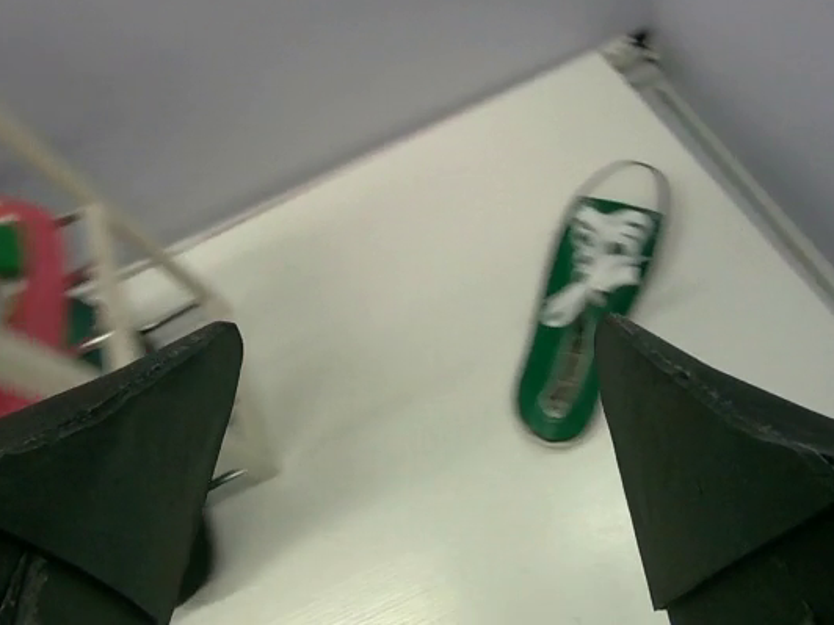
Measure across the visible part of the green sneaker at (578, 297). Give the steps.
True span: about 6.9 cm
Endpoints: (545, 286), (626, 313)
Apparent span = sqrt((626 - 545)^2 + (313 - 286)^2) = 85 px
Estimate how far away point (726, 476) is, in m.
0.082
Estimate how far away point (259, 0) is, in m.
0.490
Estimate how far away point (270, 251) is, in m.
0.627
